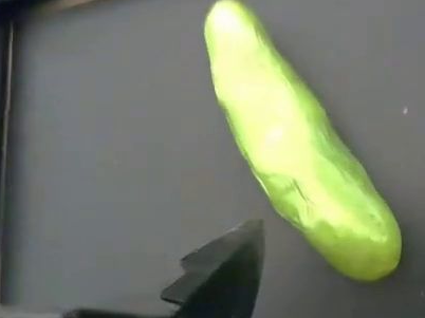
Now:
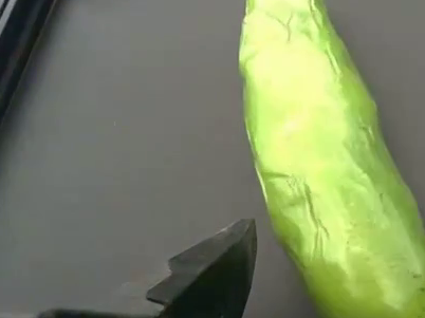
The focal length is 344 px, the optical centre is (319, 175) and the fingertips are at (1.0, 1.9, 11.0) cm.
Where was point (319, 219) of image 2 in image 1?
[308, 197]
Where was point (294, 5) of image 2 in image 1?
[247, 47]
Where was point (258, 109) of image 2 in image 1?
[244, 130]
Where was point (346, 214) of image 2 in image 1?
[324, 190]
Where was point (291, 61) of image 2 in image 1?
[257, 91]
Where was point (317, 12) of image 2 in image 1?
[265, 45]
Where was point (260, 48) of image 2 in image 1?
[231, 84]
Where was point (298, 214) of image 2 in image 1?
[292, 198]
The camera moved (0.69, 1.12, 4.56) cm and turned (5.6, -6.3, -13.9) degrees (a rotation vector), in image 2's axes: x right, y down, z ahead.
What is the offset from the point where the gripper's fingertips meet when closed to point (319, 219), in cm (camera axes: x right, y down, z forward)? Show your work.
Match in image 1: (308, 197)
Lens distortion: small
Without the rotation = (308, 197) rotated by (-5.6, 6.3, 13.9) degrees = (336, 232)
Parallax in x = 336 - 319 = 17 px
Pixels from centre = 336 - 319 = 17 px
Depth = (focal length * move right - pixels from centre * move ahead) / parallax = (344 * 0.69 - 17 * 4.56) / 17 = (237.36 - 77.52) / 17 = 159.84 / 17 = 9.4 cm
Right of the camera = (x - centre x) * depth / focal length = (319 - 319) * 9.4 / 344 = 0.0 cm
Down from the camera = (y - centre y) * depth / focal length = (219 - 175) * 9.4 / 344 = 1.2 cm
From the fingertips = (right, down, depth) - fingertips = (0.0, 1.2, 9.4) - (1.0, 1.9, 11.0) = (-1.0, -0.7, -1.6) cm
Is that point where the fingertips would close? maybe
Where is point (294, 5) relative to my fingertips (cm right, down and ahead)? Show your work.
Match in image 1: (247, 47)
Lens distortion: small
Without the rotation = (247, 47) rotated by (-5.6, 6.3, 13.9) degrees = (314, 77)
Parallax in y = 77 - 5 = 72 px
Pixels from centre = 77 - 175 = -98 px
Depth = (focal length * move down - pixels from centre * move ahead) / parallax = (344 * 1.12 - (-98) * 4.56) / 72 = (385.28 - (-446.88)) / 72 = 832.16 / 72 = 11.6 cm
Right of the camera = (x - centre x) * depth / focal length = (294 - 319) * 11.6 / 344 = -0.8 cm
Down from the camera = (y - centre y) * depth / focal length = (5 - 175) * 11.6 / 344 = -5.7 cm
From the fingertips = (right, down, depth) - fingertips = (-0.8, -5.7, 11.6) - (1.0, 1.9, 11.0) = (-1.8, -7.6, 0.6) cm
Is that point where the fingertips would close? no
